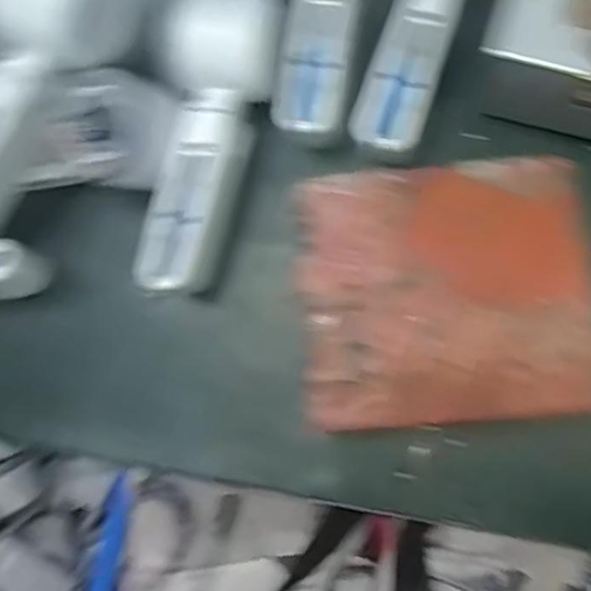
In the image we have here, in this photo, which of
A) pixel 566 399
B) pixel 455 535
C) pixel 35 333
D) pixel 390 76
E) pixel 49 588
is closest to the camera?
pixel 566 399

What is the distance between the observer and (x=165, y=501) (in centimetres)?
56.9

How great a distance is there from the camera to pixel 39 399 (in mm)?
464

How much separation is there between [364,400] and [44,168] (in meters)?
0.216

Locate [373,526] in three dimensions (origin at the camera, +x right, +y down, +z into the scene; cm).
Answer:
(7.1, 19.8, 59.0)

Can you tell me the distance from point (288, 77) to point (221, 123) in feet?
0.146

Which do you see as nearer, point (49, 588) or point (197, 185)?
point (197, 185)

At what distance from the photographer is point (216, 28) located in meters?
0.353

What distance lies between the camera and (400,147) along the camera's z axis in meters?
0.346

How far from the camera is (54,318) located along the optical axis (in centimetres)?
43.5

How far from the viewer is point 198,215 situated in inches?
14.16

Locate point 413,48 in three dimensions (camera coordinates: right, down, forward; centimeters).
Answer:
(6.4, -13.4, 34.5)

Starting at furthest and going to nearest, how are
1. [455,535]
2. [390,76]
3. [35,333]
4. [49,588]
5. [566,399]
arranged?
[49,588]
[455,535]
[35,333]
[390,76]
[566,399]

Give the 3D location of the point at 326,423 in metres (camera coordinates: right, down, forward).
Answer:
(0.017, 0.061, 0.329)

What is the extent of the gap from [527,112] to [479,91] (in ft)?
0.120

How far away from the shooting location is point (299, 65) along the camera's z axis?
0.358 metres

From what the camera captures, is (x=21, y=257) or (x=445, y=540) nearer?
(x=21, y=257)

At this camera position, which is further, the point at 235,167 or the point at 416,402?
the point at 235,167

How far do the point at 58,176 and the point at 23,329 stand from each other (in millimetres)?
94

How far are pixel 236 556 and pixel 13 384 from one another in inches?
8.10

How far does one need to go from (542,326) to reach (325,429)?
11.8 cm

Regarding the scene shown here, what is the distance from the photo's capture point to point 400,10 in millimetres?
345

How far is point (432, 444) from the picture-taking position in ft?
1.161
